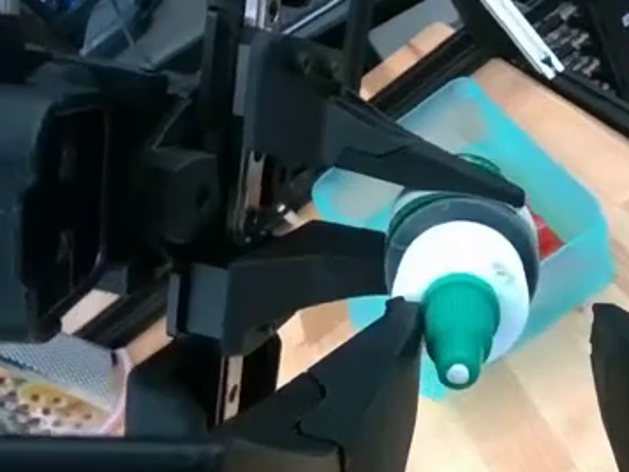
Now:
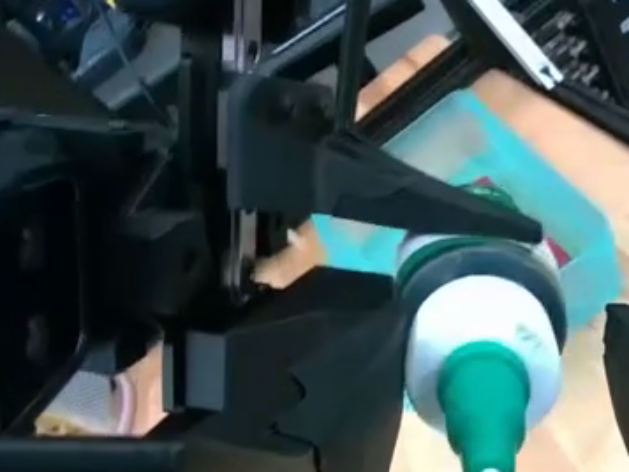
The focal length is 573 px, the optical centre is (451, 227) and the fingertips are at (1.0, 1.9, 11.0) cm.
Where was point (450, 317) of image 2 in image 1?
[433, 254]
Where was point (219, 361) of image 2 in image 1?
[221, 291]
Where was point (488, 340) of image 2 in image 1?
[466, 273]
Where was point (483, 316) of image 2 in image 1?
[463, 253]
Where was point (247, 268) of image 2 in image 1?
[250, 214]
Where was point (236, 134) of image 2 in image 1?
[254, 84]
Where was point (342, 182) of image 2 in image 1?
[347, 137]
